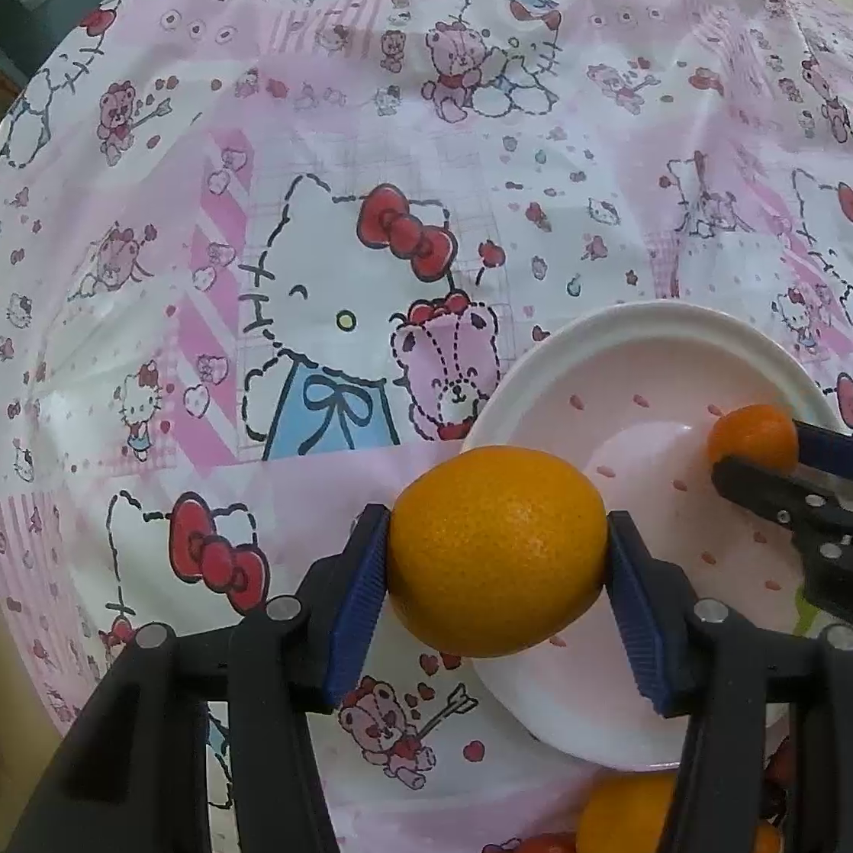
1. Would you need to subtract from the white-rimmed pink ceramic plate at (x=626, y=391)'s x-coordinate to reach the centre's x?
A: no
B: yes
B
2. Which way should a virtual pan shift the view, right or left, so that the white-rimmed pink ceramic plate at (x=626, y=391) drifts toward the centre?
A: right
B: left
A
